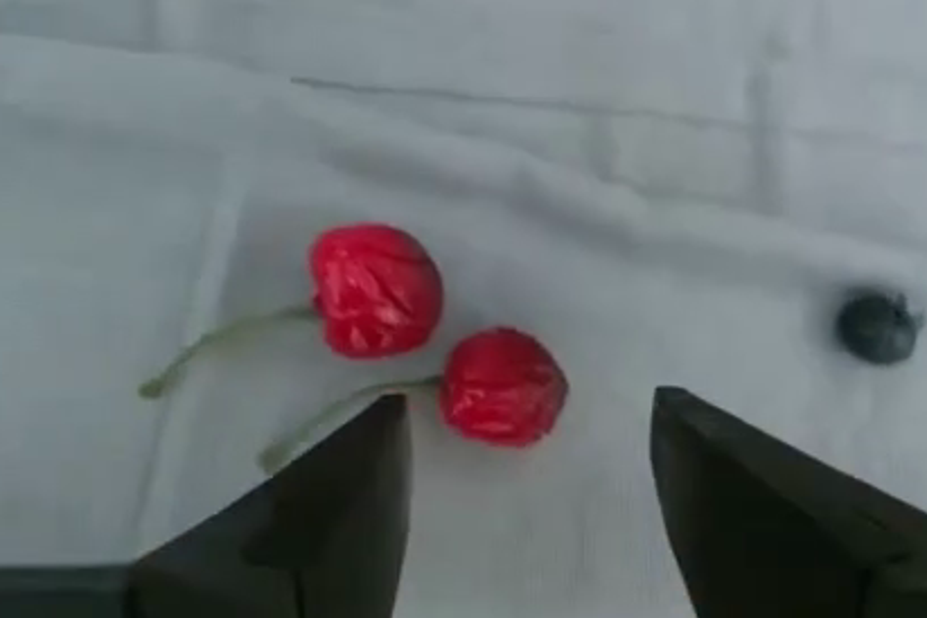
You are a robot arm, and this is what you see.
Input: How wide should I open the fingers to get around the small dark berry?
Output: roughly 1.6cm
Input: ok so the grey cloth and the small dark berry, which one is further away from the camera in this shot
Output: the small dark berry
